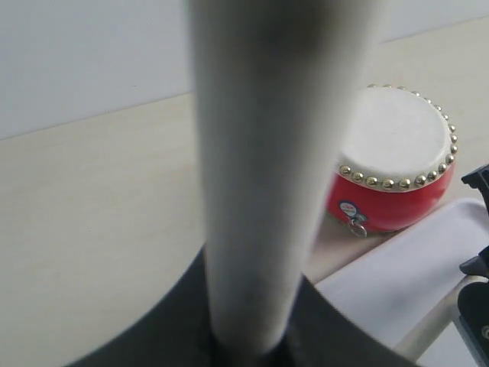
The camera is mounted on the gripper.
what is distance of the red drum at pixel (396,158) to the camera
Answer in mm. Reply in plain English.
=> The z-distance from the camera to the red drum at pixel (396,158) is 342 millimeters.
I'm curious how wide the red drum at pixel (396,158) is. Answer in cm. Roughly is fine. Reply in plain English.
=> The width of the red drum at pixel (396,158) is 11 centimeters.
